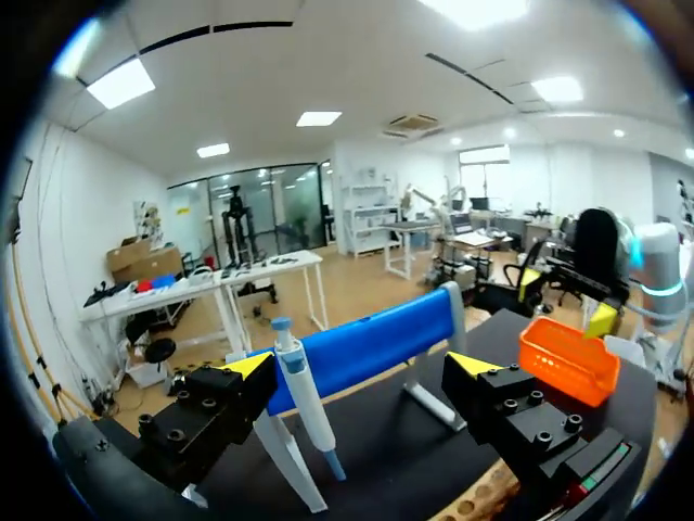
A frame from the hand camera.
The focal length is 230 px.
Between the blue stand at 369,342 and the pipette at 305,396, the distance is 0.3 feet.
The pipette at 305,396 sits 0.6 feet from the camera.
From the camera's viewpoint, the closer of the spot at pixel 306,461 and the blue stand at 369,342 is the blue stand at 369,342.
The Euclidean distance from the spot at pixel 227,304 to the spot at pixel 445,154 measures 20.7 feet.
